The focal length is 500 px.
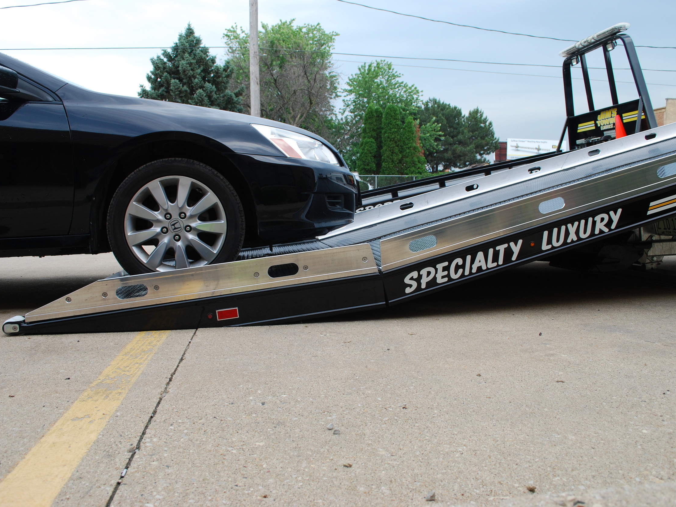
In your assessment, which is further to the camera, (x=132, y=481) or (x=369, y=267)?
(x=369, y=267)

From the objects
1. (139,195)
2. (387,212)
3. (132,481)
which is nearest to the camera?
(132,481)

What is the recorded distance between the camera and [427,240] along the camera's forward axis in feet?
10.2

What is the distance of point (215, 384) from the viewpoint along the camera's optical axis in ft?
7.21

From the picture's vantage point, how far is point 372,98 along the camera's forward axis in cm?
5163

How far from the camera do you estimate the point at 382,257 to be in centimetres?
308

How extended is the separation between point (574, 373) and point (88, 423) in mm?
2043

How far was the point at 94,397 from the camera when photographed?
6.87ft

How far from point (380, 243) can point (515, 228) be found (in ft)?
2.84

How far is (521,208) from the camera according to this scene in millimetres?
3141

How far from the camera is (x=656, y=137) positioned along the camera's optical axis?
11.3 ft

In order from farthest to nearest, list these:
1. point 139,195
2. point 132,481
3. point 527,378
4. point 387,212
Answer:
point 387,212 → point 139,195 → point 527,378 → point 132,481

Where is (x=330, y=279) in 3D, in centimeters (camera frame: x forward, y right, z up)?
(305, -5, -16)

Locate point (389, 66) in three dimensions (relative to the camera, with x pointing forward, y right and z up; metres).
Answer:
(51.67, 5.32, 19.31)

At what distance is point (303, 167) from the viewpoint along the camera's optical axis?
3.08 m

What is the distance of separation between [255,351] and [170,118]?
147 cm

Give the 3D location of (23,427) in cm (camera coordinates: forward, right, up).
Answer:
(182, -113, -63)

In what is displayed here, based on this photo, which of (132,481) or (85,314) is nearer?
(132,481)

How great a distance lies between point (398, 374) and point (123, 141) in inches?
80.5

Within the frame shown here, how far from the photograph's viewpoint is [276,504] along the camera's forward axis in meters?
1.36

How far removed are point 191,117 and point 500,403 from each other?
2326 millimetres

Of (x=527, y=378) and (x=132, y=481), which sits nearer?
(x=132, y=481)

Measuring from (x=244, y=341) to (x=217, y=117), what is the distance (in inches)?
53.7
